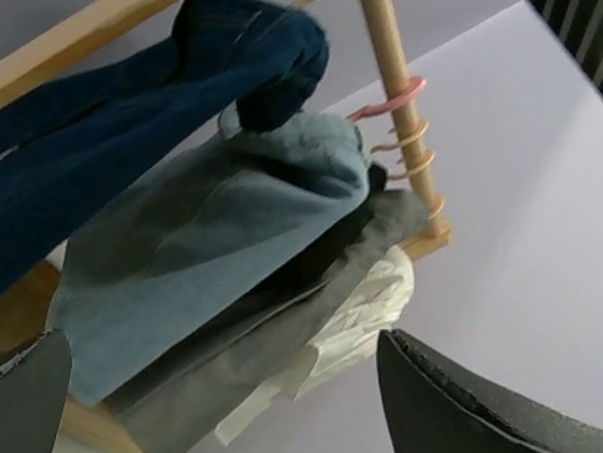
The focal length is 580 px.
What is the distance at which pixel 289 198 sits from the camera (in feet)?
1.656

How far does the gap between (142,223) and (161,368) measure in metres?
0.160

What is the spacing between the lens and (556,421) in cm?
8.9

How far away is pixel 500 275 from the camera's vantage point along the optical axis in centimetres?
92.2

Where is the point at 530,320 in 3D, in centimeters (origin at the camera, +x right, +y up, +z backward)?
(33.8, -14.1, -88.7)

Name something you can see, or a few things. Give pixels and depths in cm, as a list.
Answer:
- skirt [218, 384]: 51.6 cm

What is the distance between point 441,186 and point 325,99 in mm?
257

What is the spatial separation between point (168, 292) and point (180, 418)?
0.385 ft

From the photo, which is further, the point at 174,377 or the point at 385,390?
the point at 174,377

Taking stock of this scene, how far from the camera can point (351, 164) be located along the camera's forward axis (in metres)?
0.530

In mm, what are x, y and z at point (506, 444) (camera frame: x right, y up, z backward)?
(27, -29, -78)

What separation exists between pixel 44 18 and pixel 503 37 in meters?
0.775

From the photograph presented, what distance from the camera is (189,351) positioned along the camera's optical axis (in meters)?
0.525

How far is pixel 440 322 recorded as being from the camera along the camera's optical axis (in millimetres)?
917

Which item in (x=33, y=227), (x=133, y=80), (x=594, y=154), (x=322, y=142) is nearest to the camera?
(x=33, y=227)

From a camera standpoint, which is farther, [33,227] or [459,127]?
[459,127]

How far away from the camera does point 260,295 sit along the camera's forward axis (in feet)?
1.796

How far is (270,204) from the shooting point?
51.5 centimetres
